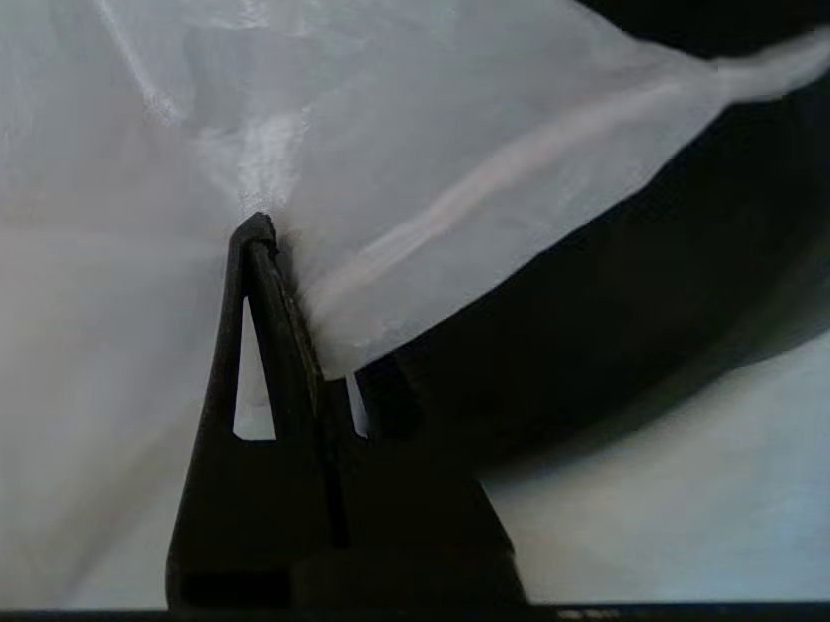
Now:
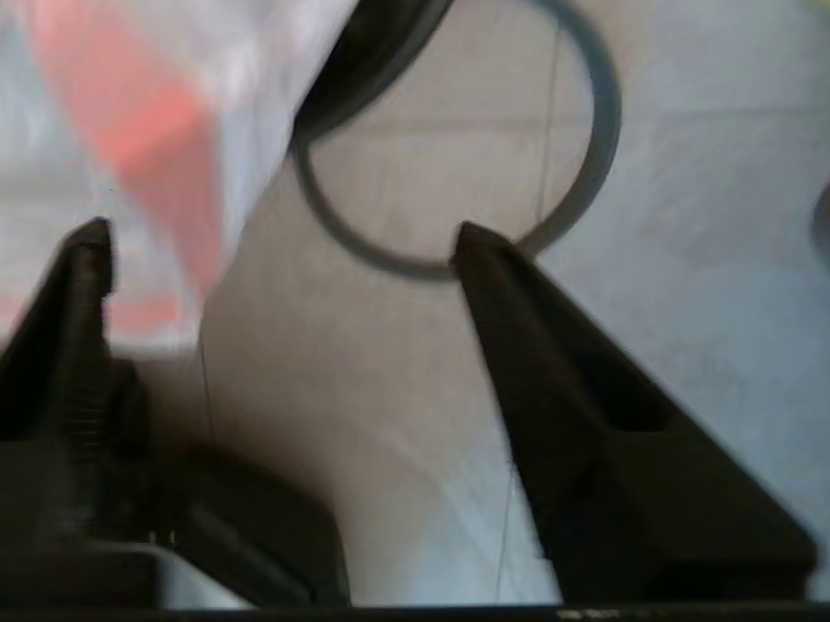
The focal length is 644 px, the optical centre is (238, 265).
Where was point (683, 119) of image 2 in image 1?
out of view
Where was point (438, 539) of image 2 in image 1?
out of view
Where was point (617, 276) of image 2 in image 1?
out of view
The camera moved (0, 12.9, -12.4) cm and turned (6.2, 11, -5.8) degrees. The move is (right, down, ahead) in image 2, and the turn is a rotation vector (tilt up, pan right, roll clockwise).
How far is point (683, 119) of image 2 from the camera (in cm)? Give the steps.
In image 1: out of view, so can't triangulate
Estimated depth: about 50.5 cm
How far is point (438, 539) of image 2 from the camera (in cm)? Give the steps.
In image 1: out of view, so can't triangulate
Estimated depth: about 69.9 cm
